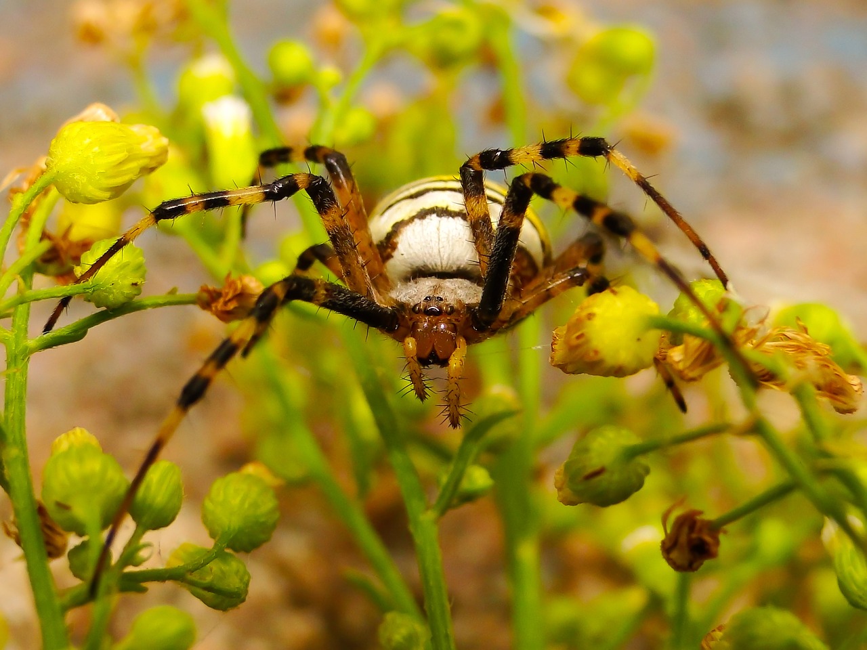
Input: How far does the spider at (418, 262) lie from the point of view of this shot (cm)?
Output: About 7.6 centimetres
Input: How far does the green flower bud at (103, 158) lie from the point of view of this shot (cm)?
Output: About 6.0 centimetres
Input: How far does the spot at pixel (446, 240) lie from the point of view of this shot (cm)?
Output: About 7.5 centimetres
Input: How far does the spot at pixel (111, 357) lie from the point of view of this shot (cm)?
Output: About 9.6 centimetres
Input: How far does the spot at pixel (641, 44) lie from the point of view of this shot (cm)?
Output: About 8.3 centimetres
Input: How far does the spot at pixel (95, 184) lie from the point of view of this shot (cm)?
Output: About 6.0 centimetres
